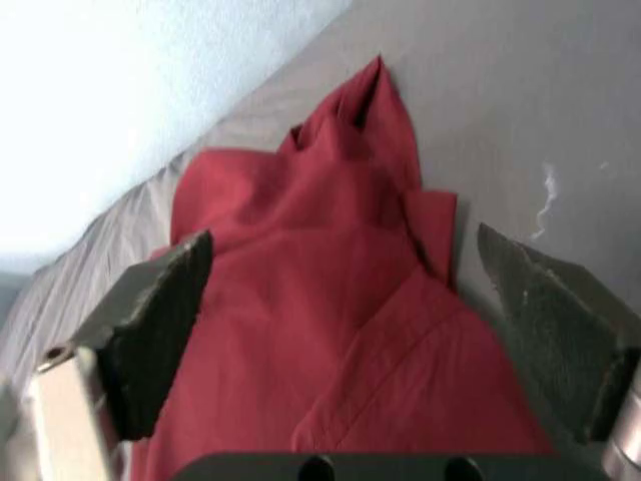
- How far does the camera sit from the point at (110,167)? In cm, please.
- 62.9 cm
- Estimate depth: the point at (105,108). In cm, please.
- 52.2 cm
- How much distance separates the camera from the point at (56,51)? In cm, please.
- 45.2 cm
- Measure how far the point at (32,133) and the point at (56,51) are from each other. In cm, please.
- 18.5 cm
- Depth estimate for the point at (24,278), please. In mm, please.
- 1000 mm
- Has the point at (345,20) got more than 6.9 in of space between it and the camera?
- Yes
